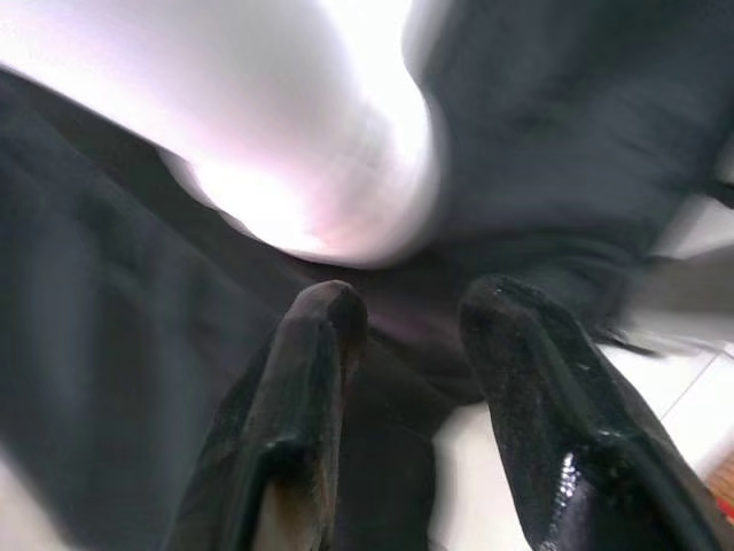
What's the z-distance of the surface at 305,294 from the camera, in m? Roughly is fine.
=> The camera is 0.09m from the surface at 305,294.
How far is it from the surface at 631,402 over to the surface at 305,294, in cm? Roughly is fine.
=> ~6cm
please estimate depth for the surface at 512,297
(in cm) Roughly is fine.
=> Depth: 8cm.
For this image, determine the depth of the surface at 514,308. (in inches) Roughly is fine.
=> Looks like 3in.
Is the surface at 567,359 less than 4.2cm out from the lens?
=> no
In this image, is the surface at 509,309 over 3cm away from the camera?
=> yes
